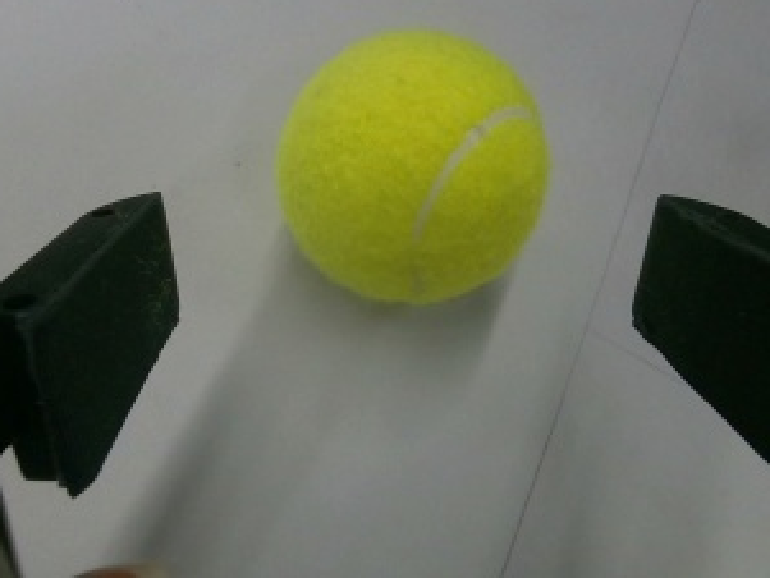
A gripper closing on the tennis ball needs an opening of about 0.060 m.
